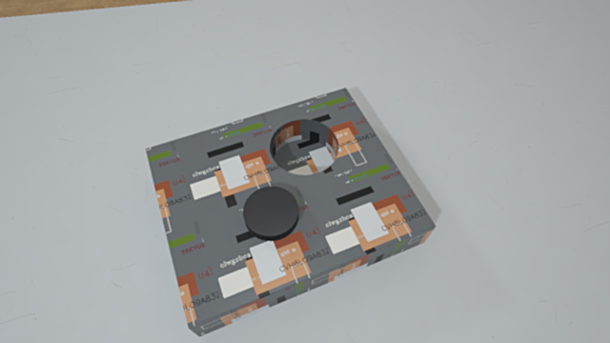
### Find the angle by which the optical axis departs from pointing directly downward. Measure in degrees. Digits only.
33

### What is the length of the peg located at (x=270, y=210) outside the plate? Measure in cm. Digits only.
0.8

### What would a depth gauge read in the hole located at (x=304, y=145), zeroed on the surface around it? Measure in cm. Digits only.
2.3

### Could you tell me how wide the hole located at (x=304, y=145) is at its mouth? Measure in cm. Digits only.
4.6

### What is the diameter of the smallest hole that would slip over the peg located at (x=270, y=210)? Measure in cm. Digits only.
3.2

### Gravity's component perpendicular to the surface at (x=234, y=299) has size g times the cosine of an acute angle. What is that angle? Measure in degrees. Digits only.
0

